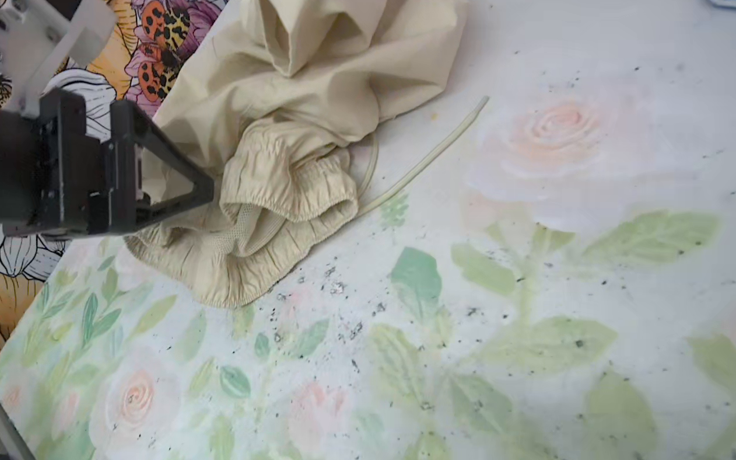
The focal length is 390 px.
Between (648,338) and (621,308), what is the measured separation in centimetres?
1.7

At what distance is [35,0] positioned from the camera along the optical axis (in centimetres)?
20.0

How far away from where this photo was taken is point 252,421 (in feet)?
0.802

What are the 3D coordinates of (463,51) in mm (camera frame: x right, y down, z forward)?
(72, -132, 370)

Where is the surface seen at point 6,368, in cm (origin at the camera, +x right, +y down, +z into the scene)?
(-44.1, 15.3, 38.7)

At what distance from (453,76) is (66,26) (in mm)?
276

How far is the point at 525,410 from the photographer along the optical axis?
0.202 meters

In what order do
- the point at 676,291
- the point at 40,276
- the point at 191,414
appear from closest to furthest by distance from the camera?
the point at 676,291
the point at 191,414
the point at 40,276

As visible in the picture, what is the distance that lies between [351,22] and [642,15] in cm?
18.7

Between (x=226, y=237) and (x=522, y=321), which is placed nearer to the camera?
(x=522, y=321)

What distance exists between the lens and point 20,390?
0.356 metres

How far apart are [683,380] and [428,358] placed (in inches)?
4.24

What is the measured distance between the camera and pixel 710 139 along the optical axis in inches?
9.98

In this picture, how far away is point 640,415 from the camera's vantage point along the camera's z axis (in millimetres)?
189

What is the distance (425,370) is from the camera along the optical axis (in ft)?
0.750

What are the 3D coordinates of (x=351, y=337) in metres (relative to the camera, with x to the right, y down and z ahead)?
(-0.012, 0.067, 0.256)

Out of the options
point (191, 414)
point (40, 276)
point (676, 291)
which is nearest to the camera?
point (676, 291)

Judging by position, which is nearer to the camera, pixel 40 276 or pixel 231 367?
pixel 231 367

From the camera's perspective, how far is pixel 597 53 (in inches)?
12.42

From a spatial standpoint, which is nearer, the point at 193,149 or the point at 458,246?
the point at 458,246

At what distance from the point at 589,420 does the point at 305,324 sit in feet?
0.548

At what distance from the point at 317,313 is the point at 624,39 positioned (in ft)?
0.852

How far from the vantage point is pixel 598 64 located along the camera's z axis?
310mm
